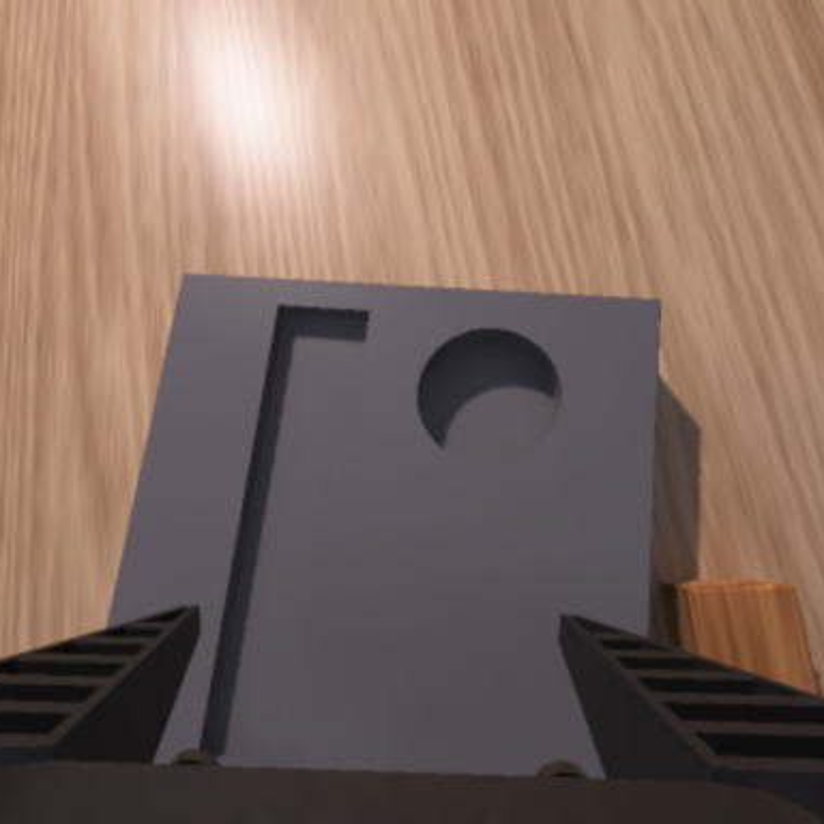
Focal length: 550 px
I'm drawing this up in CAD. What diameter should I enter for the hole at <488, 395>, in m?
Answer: 0.04
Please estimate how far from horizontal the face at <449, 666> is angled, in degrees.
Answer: 0
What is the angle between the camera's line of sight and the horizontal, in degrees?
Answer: 77
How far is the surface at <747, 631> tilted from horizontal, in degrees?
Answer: 0
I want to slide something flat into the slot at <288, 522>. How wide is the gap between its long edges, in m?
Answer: 0.03
